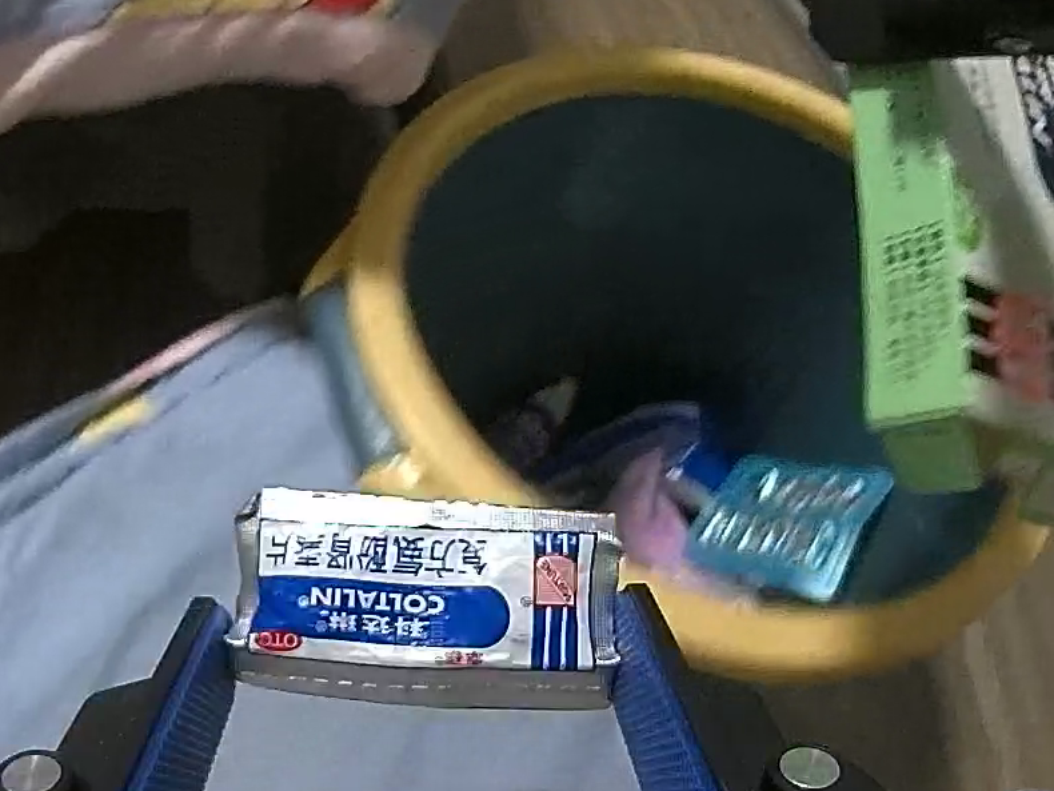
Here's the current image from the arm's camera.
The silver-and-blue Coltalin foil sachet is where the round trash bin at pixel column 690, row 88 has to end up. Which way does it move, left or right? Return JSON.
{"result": "left"}
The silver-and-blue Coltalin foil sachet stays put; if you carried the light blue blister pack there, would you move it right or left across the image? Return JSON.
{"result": "left"}
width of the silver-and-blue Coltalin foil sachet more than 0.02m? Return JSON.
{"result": true}
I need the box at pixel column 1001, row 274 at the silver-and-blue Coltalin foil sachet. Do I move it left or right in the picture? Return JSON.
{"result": "left"}
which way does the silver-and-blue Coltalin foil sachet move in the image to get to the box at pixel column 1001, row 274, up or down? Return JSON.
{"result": "up"}
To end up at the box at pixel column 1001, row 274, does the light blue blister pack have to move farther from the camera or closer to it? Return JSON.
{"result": "closer"}
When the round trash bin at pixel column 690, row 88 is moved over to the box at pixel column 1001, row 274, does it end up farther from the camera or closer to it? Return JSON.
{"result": "closer"}
